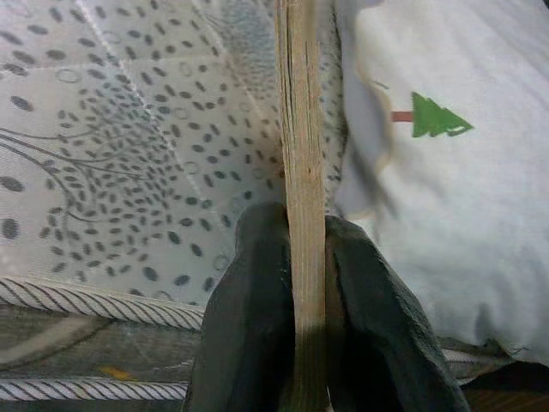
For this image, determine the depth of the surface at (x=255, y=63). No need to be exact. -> About 30 centimeters from the camera.
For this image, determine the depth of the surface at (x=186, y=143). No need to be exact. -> About 22 centimeters from the camera.
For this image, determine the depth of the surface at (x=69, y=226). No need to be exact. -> About 16 centimeters from the camera.
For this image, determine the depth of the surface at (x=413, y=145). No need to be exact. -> About 26 centimeters from the camera.
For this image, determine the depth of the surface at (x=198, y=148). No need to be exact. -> About 23 centimeters from the camera.
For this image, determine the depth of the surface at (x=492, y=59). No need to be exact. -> About 29 centimeters from the camera.
